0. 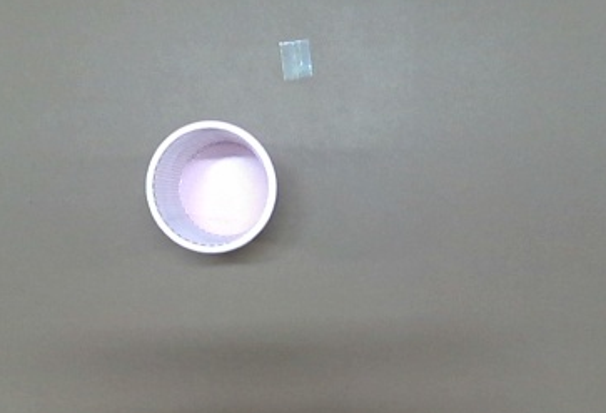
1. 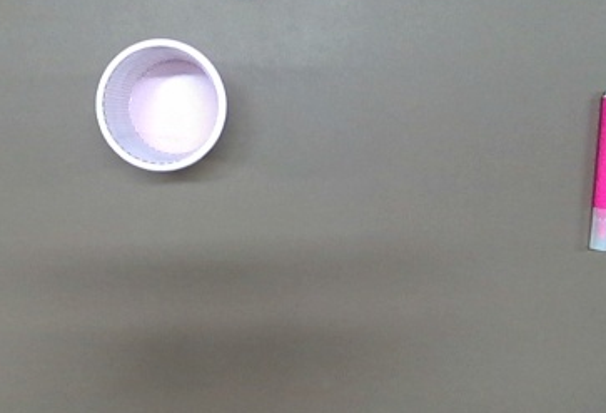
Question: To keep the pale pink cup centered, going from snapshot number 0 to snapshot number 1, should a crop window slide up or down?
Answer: up

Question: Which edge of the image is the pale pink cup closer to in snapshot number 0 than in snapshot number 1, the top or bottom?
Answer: bottom

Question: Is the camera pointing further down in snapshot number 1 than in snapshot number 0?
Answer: yes

